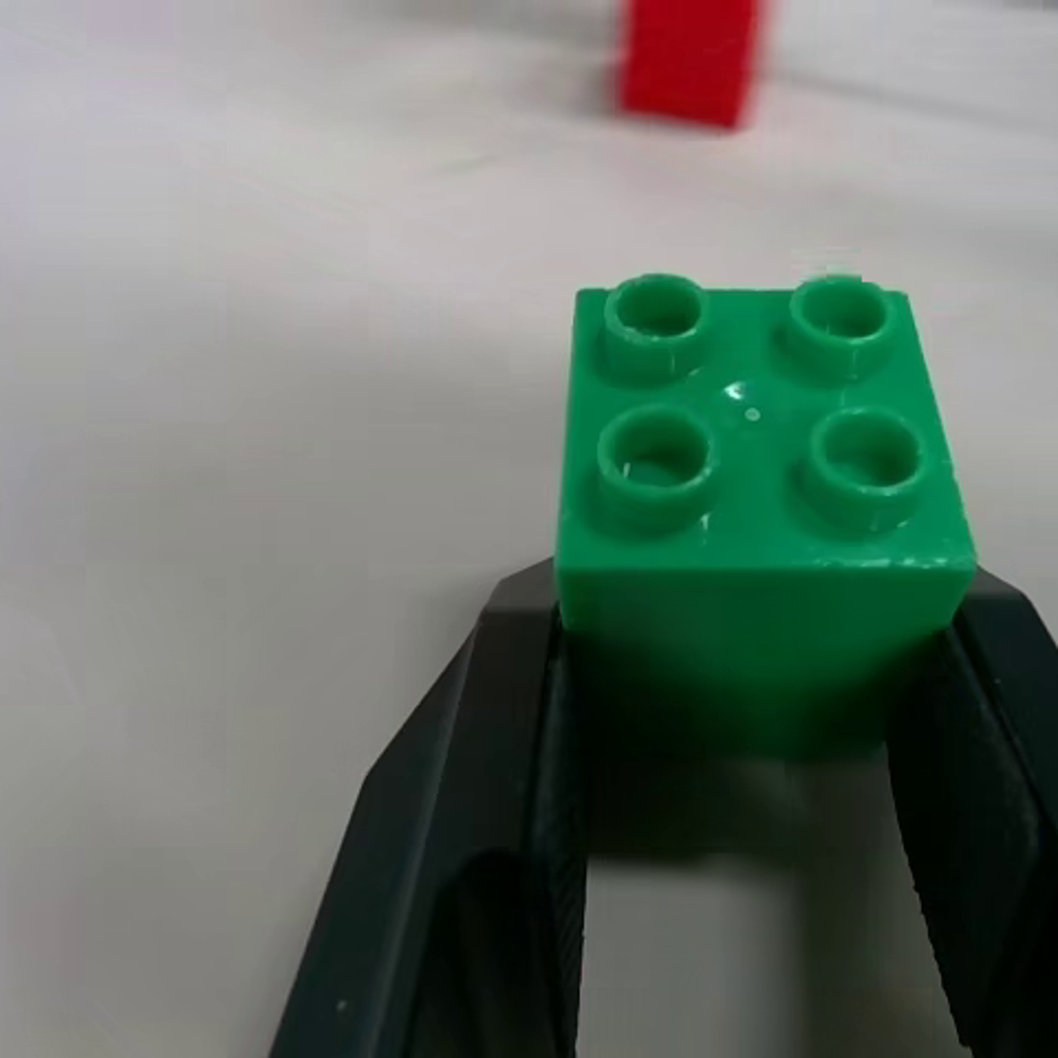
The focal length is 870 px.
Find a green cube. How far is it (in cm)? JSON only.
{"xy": [765, 549], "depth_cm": 6.8}
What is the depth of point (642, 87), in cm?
20.0
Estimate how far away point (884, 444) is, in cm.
7.4
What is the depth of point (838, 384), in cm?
8.0
